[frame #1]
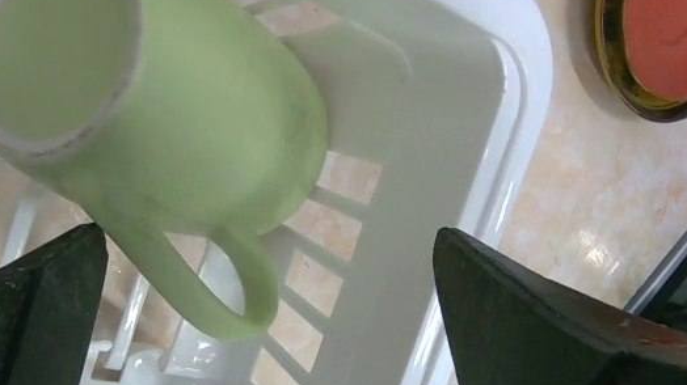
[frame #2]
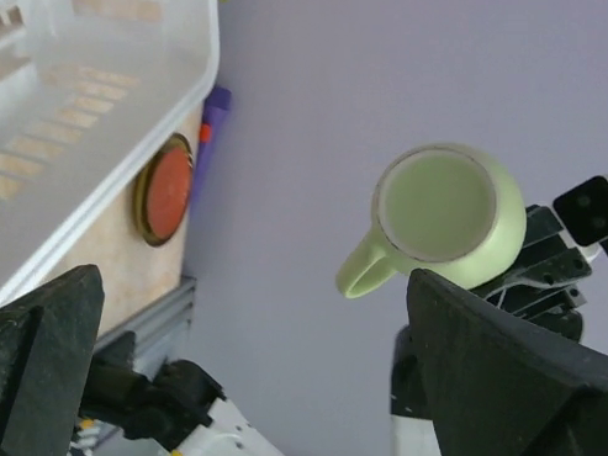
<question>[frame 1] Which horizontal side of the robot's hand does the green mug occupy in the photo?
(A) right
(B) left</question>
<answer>B</answer>
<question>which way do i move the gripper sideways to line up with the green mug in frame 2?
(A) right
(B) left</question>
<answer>A</answer>
